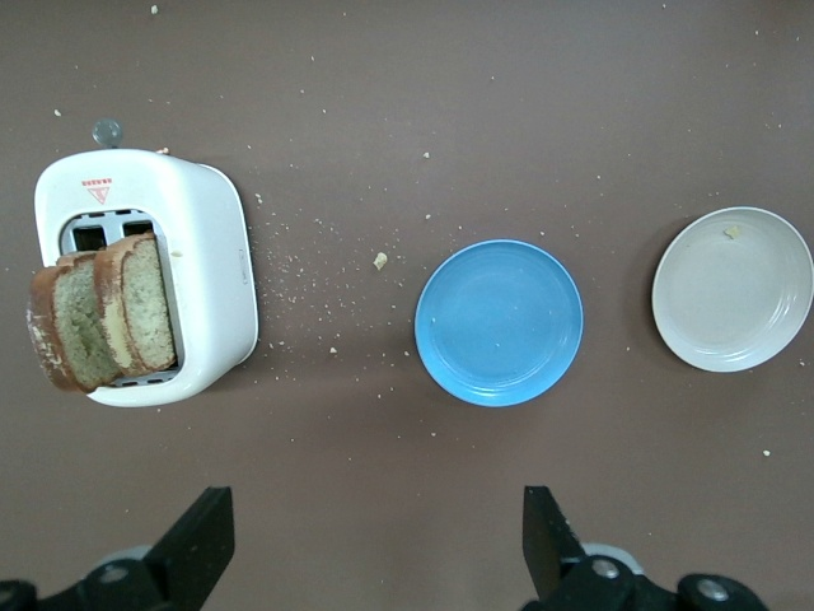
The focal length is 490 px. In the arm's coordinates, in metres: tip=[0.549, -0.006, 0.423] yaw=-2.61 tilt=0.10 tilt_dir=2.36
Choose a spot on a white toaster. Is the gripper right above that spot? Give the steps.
White toaster: pixel (97, 197)
Going straight down, the gripper lands at: (393, 296)
Offset right in the picture ≈ -0.239 m
Offset up in the picture ≈ 0.114 m
Picture right, in the arm's axes = (cos(yaw), sin(yaw)) = (cos(-2.61), sin(-2.61)) = (-0.862, -0.507)
Picture up, in the arm's axes = (-sin(yaw), cos(yaw)) = (0.507, -0.862)
Move = offset right × picture right + offset up × picture up = -0.239 × (-0.862, -0.507) + 0.114 × (0.507, -0.862) = (0.264, 0.023) m
Goal = tip + move = (0.549, -0.006) + (0.264, 0.023) = (0.813, 0.017) m
Distance to move = √(0.264² + 0.023²) = 0.265 m
Lined up (within 0.02 m)? 0.265 ≥ 0.02, so no
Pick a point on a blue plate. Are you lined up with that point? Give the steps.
Blue plate: pixel (499, 317)
Going straight down, the gripper lands at: (393, 296)
Offset right in the picture ≈ 0.127 m
Offset up in the picture ≈ -0.029 m
Picture right, in the arm's axes = (cos(yaw), sin(yaw)) = (cos(-2.61), sin(-2.61)) = (-0.862, -0.507)
Picture up, in the arm's axes = (-sin(yaw), cos(yaw)) = (0.507, -0.862)
Move = offset right × picture right + offset up × picture up = 0.127 × (-0.862, -0.507) + (-0.029) × (0.507, -0.862) = (-0.124, -0.039) m
Goal = tip + move = (0.549, -0.006) + (-0.124, -0.039) = (0.425, -0.045) m
Distance to move = √((-0.124)² + (-0.039)²) = 0.130 m
Lined up (within 0.02 m)? 0.130 ≥ 0.02, so no
